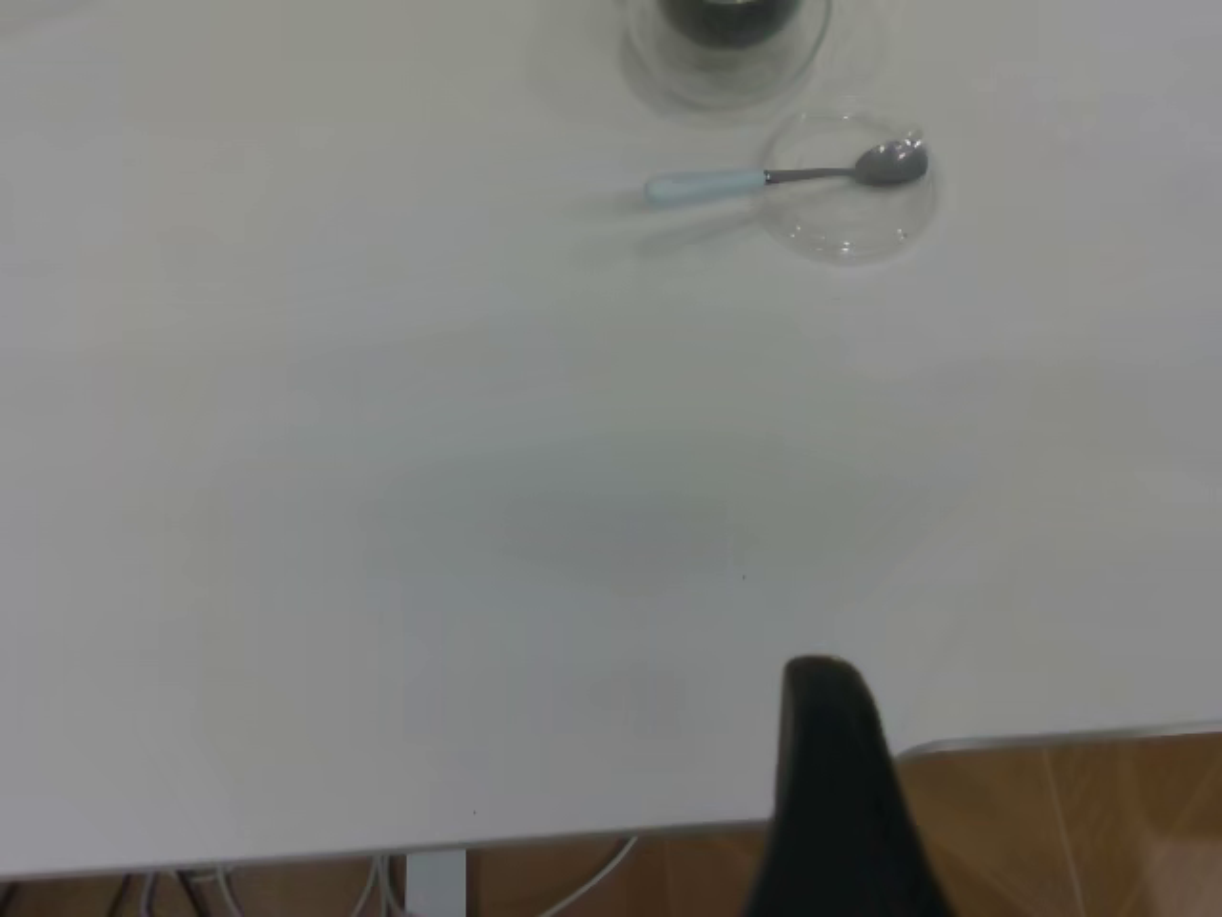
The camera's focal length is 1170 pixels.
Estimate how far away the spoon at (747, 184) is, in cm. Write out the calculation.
Physical span ≈ 13.8 cm
Edge pixels: (647, 200), (927, 158)
Span in pixels = √((927 − 647)² + (200 − 158)²) = 283 px
Distance = focal length × physical span / span in pixels = 1170 × 13.8 / 283 = 57.1 cm
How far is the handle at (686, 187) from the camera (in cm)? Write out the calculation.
Physical span ≈ 5.9 cm
Edge pixels: (644, 192), (764, 180)
Span in pixels = √((764 − 644)² + (192 − 180)²) = 121 px
Distance = focal length × physical span / span in pixels = 1170 × 5.9 / 121 = 57.0 cm
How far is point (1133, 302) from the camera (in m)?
0.542
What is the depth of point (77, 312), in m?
0.557
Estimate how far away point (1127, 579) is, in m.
0.488
